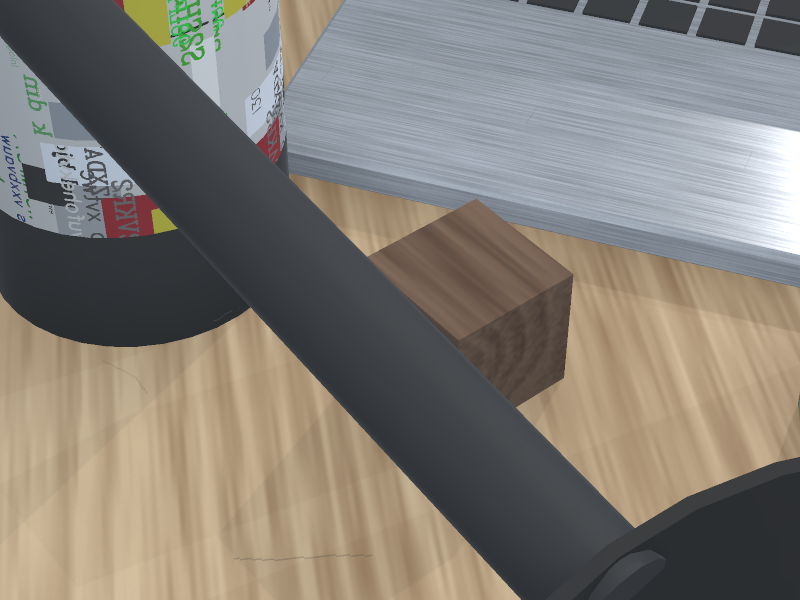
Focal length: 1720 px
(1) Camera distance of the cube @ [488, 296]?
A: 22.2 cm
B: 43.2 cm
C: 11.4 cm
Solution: B: 43.2 cm
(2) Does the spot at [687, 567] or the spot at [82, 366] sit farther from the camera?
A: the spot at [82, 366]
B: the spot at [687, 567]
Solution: A: the spot at [82, 366]
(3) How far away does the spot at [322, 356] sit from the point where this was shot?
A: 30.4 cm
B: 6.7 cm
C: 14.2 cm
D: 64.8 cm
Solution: A: 30.4 cm
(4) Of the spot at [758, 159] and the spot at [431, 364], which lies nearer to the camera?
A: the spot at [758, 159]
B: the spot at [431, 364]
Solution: B: the spot at [431, 364]
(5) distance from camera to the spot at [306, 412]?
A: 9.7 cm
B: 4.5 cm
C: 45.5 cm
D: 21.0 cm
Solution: C: 45.5 cm
